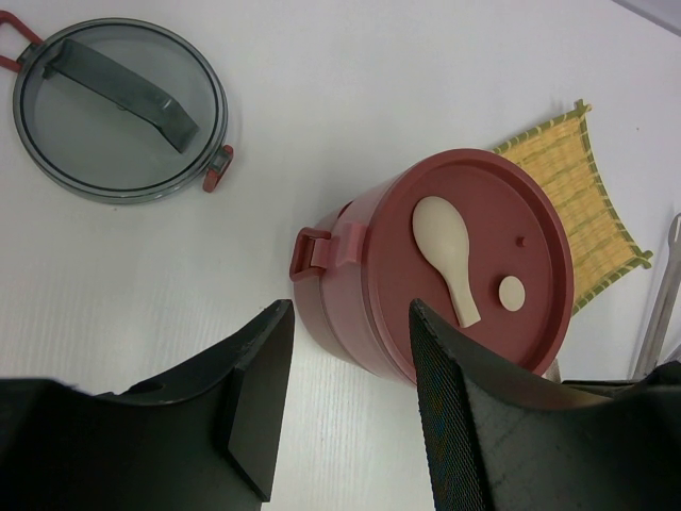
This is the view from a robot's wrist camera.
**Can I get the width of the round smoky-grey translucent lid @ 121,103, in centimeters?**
14.0

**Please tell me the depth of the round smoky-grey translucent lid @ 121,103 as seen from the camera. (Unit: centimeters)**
26.8

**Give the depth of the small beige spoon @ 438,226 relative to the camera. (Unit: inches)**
9.0

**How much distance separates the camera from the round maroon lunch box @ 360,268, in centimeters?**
21.3

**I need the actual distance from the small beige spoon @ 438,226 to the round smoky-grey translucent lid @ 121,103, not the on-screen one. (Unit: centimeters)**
21.7

